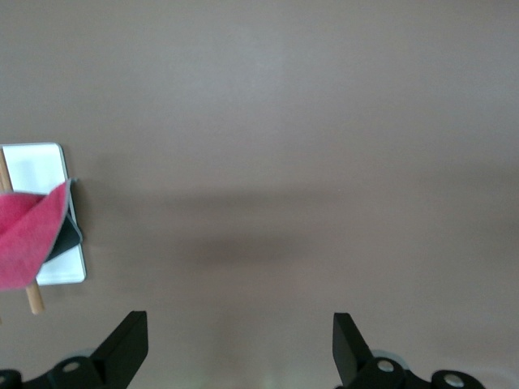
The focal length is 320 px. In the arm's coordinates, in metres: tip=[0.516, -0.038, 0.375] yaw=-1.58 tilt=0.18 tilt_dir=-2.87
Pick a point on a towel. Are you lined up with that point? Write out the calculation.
Towel: at (23, 239)
Spot straight below the gripper: (244, 177)
Gap right in the picture ≈ -0.304 m
Gap up in the picture ≈ -0.057 m
Picture right, in the arm's axes = (cos(yaw), sin(yaw)) = (cos(-1.58), sin(-1.58)) = (-0.009, -1.000)
Picture up, in the arm's axes = (-sin(yaw), cos(yaw)) = (1.000, -0.009)
Move = gap right × picture right + gap up × picture up = -0.304 × (-0.009, -1.000) + (-0.057) × (1.000, -0.009) = (-0.054, 0.305) m
New position = tip + move = (0.516, -0.038) + (-0.054, 0.305) = (0.462, 0.267) m
Distance to move = √((-0.054)² + 0.305²) = 0.310 m
Lined up (within 0.02 m)? 0.310 ≥ 0.02, so no
